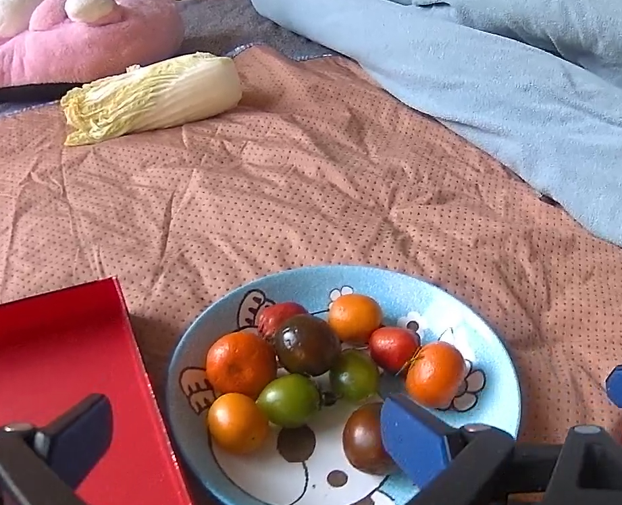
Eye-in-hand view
1. Is the separation between the blue blanket at (544,40) and the camera under 0.72 m?
Options: Yes | No
Yes
2. Is the separation between point (413,424) and the camera under 0.06 m?
Options: Yes | No
No
3. Is the separation between point (508,204) and the camera under 0.9 m?
Options: No | Yes
Yes
